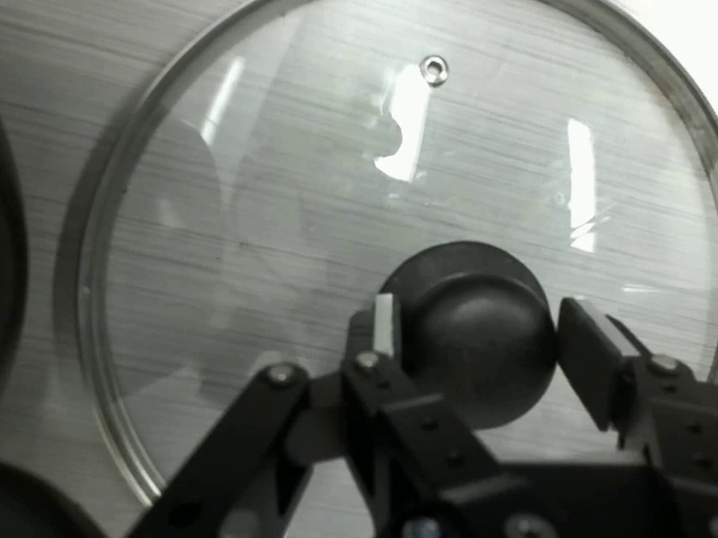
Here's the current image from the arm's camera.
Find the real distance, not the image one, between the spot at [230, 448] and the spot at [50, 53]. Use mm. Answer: roughly 158 mm
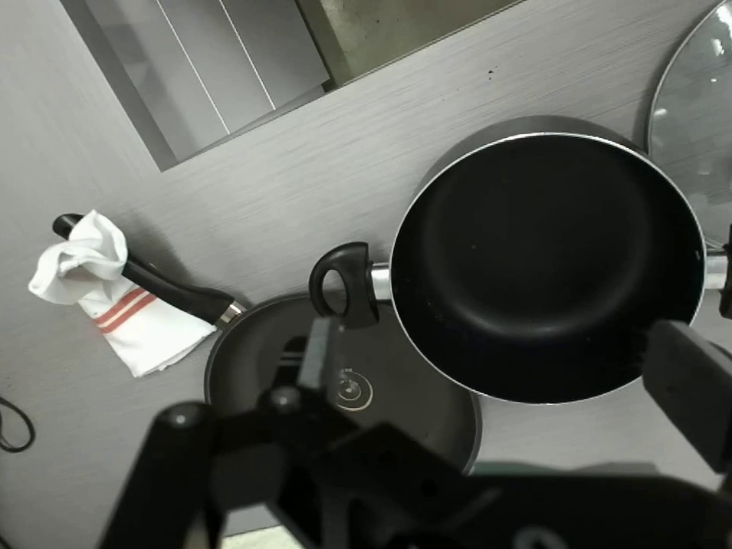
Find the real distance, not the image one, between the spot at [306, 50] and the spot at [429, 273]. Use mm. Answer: roughly 250 mm
